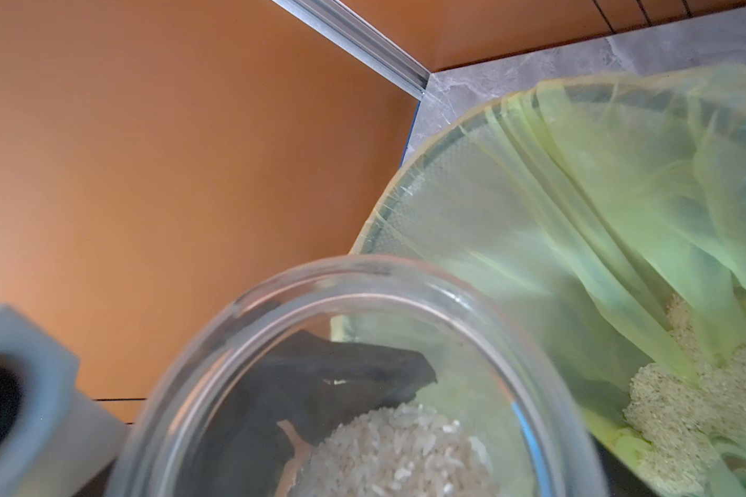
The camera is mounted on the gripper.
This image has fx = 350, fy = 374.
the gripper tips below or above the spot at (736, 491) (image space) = above
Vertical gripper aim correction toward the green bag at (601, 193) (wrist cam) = up
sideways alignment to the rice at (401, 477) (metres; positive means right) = 0.008
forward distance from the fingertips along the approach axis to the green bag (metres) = 0.103
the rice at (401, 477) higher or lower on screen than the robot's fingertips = lower
